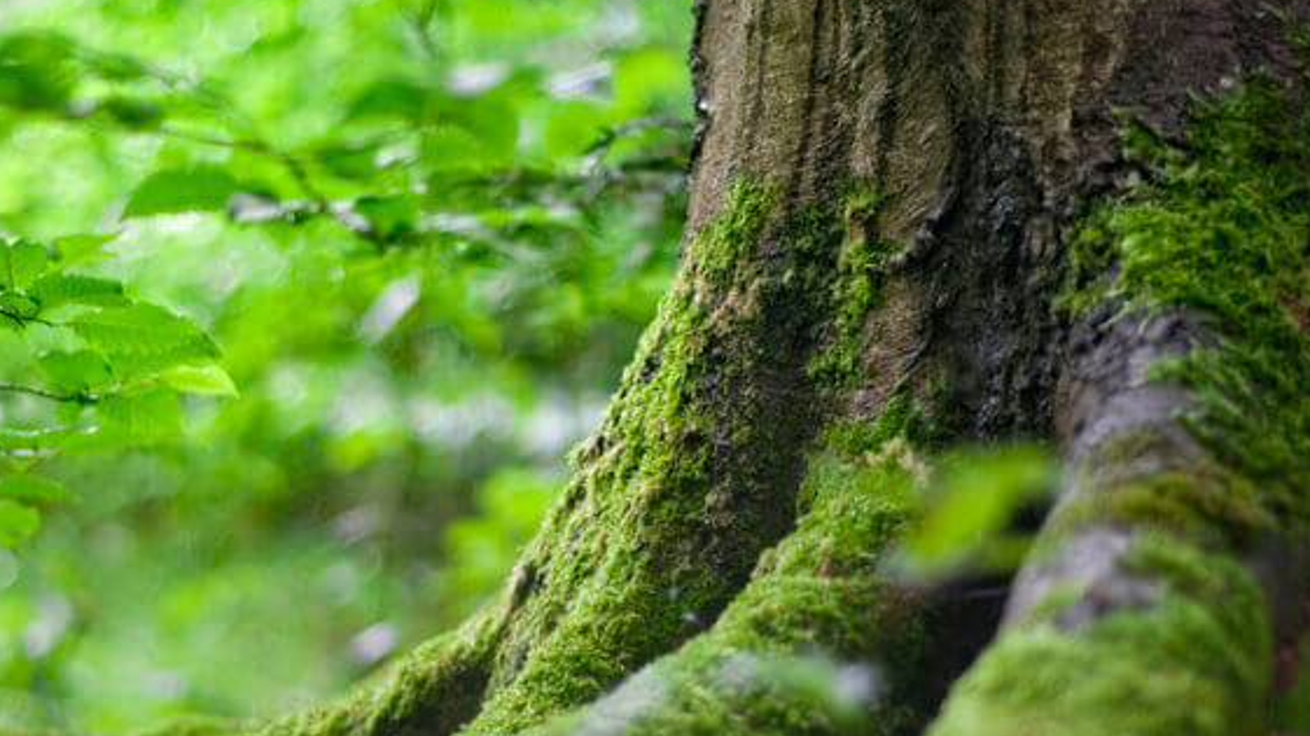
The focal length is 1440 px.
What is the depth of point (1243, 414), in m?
0.48
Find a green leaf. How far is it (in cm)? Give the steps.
Position in the image: (143, 337)
Edges: (75, 325), (218, 353)
Span in pixels = sqrt((218 - 75)**2 + (353 - 325)**2) = 146 px
Real span ~ 6.5 cm
Depth = focal length * real span / span in pixels = 1440 * 6.5 / 146 = 64.1 cm
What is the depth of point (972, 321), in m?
0.59
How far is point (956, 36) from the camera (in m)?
0.62
